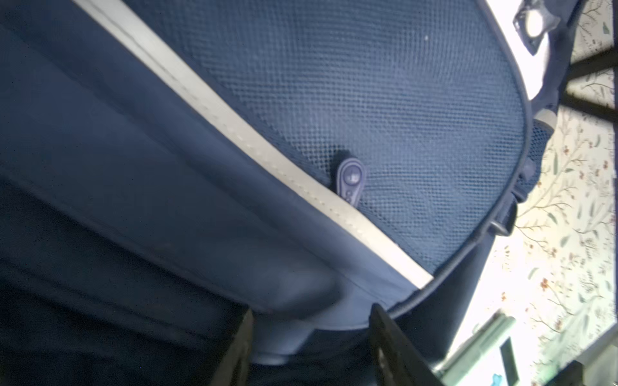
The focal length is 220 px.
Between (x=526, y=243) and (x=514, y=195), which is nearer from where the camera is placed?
(x=514, y=195)

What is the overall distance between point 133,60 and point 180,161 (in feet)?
0.101

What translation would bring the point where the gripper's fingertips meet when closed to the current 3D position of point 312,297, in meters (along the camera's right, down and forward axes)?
(0.002, -0.006, 0.007)

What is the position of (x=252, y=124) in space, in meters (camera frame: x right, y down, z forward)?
(-0.020, -0.023, 0.078)

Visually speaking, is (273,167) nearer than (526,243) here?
Yes

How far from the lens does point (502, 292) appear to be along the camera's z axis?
10.24 inches

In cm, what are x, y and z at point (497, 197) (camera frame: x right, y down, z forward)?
(11.0, 0.2, 12.7)

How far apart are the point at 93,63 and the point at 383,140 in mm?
102

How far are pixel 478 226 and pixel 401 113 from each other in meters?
0.082

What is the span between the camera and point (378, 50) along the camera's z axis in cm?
8.8

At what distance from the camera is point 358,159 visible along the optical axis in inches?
3.64

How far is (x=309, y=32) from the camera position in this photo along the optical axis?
0.258ft

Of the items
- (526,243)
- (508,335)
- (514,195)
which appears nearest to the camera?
(514,195)

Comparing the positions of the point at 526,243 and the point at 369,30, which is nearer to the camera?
the point at 369,30

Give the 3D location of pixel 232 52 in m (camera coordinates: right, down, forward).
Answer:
(-0.026, -0.044, 0.073)

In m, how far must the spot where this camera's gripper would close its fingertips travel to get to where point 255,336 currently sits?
0.024

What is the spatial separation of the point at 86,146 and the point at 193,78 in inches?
1.57

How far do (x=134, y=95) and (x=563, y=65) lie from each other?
0.252 m

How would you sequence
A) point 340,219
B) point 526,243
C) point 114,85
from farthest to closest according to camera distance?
1. point 526,243
2. point 340,219
3. point 114,85

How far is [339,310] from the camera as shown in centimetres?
10.4

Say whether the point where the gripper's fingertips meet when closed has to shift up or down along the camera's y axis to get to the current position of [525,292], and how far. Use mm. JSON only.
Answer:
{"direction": "down", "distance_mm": 69}

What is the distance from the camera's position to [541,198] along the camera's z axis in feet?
0.952

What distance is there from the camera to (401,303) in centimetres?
11.7

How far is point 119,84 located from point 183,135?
0.022m

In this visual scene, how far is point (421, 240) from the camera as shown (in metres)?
0.112

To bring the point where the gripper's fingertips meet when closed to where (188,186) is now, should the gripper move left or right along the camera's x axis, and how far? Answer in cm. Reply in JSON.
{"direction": "left", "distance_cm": 4.5}

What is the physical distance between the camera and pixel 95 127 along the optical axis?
6.9 centimetres
